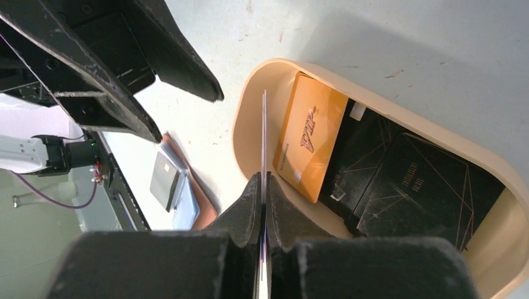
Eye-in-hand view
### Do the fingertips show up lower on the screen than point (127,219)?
no

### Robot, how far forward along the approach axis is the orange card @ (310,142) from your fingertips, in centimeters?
5.0

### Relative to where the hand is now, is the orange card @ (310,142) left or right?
right

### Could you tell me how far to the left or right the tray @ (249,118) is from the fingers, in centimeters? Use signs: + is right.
-1.3

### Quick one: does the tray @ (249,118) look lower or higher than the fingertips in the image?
higher

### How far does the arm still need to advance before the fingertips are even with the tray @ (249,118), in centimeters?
8.2

